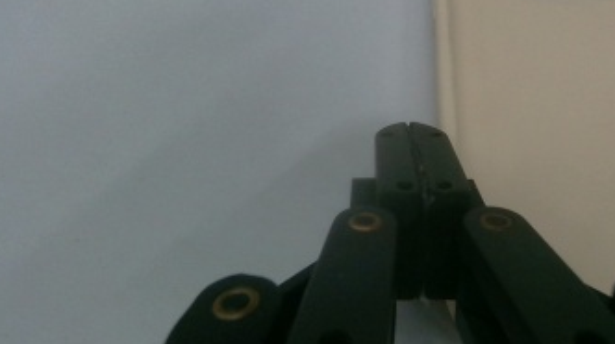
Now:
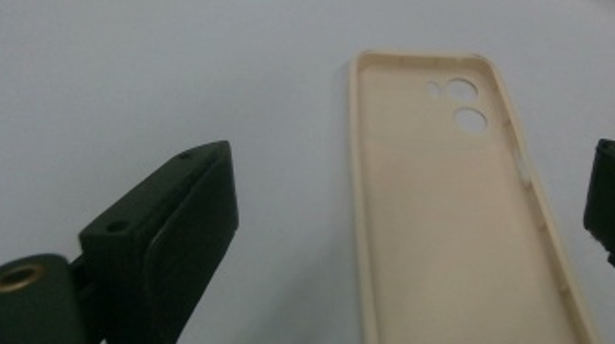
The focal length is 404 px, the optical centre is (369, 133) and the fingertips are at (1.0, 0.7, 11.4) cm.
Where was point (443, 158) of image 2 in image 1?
[562, 10]
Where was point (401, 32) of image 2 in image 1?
out of view
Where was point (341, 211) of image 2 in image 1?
[420, 70]
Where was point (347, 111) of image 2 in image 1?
out of view
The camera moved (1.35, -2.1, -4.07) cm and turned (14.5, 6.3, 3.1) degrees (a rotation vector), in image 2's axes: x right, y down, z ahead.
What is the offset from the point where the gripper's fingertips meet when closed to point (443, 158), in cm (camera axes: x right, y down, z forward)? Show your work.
Same point in image 1: (562, 10)
Lens distortion: small
With the camera's turn undone = (562, 10) rotated by (-14.5, -6.3, -3.1) degrees = (499, 111)
Shift in x = 499 − 443 = 56 px
Pixels from centre = 499 − 369 = 130 px
Depth = (focal length × move right − pixels from centre × move ahead) / shift = (404 × 1.35 − 130 × (-4.07)) / 56 = (545.4 − (-529.1)) / 56 = 1074.5 / 56 = 19.2 cm
Right of the camera = (x − centre x) × depth / focal length = (443 − 369) × 19.2 / 404 = 3.5 cm
Down from the camera = (y − centre y) × depth / focal length = (158 − 133) × 19.2 / 404 = 1.2 cm
Offset = (right, down, depth) − fingertips = (3.5, 1.2, 19.2) − (1.0, 0.7, 11.4) = (2.5, 0.5, 7.8) cm
Would closing now pinch that exact spot? no
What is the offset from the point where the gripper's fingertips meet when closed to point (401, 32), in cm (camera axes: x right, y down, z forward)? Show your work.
Same point in image 1: out of view, so can't triangulate
Depth ≈ 24.7 cm
Right of the camera = (x − centre x) × depth / focal length = (401 − 369) × 24.7 / 404 = 2.0 cm
Down from the camera = (y − centre y) × depth / focal length = (32 − 133) × 24.7 / 404 = -6.2 cm
Offset = (right, down, depth) − fingertips = (2.0, -6.2, 24.7) − (1.0, 0.7, 11.4) = (1.0, -6.9, 13.3) cm
Would closing now pinch that exact spot? no
